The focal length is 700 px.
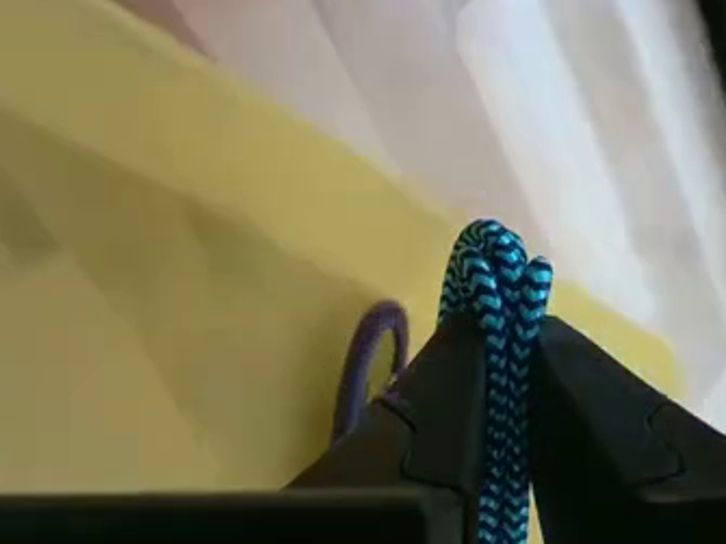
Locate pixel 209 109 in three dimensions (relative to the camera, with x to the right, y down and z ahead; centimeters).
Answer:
(-4.0, -4.3, 19.1)

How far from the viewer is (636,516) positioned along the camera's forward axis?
0.06 meters

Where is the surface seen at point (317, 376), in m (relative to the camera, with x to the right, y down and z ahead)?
(-0.013, 0.030, 0.212)

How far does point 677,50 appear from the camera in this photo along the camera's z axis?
1.024 feet

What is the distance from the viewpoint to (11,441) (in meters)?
0.17

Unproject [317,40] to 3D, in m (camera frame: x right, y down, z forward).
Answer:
(-0.013, -0.069, 0.207)

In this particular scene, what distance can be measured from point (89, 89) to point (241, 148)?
0.131 feet

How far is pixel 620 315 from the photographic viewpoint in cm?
29.2

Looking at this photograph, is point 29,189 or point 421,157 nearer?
point 29,189

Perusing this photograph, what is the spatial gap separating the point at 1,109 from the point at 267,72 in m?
0.07

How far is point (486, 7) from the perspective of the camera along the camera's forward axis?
0.802 ft

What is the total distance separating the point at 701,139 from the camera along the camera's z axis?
324 millimetres

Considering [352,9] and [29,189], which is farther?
[352,9]

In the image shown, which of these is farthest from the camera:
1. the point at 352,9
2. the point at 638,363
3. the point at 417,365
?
the point at 638,363

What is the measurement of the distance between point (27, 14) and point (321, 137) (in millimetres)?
80

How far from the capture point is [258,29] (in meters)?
0.20

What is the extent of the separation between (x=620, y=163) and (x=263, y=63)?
0.542ft

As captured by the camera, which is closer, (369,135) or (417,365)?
(417,365)

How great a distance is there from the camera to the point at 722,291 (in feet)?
1.11

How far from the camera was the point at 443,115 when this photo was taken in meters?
0.23

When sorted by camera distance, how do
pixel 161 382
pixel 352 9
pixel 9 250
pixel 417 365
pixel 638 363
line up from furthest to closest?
pixel 638 363 → pixel 352 9 → pixel 161 382 → pixel 9 250 → pixel 417 365

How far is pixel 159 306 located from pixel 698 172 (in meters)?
0.26

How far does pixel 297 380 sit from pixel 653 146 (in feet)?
0.64
